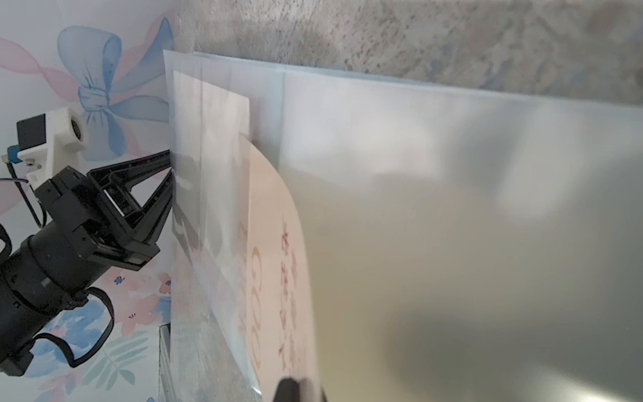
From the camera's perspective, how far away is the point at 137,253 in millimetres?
312

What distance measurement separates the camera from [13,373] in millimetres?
301

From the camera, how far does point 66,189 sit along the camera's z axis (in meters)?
0.276

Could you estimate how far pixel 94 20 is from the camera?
0.392 meters

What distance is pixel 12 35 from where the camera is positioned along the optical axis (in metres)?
0.363

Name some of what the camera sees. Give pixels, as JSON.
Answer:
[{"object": "blurred photo album", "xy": [621, 250]}]

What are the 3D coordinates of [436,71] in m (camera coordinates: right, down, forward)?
(0.031, -0.033, 0.104)

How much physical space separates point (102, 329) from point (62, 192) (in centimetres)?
34.9

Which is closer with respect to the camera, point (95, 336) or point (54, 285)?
point (54, 285)

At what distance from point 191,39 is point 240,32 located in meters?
0.116

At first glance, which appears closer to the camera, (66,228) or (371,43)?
(371,43)

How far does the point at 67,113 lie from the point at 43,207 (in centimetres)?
9.5

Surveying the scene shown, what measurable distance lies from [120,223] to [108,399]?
0.460m

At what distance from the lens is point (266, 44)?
19.2 cm

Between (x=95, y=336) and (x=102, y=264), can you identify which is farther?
(x=95, y=336)

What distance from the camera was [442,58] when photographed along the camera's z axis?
4.01 inches

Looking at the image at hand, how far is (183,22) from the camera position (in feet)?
1.098

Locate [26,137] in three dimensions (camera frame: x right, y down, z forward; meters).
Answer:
(-0.247, -0.050, 0.315)
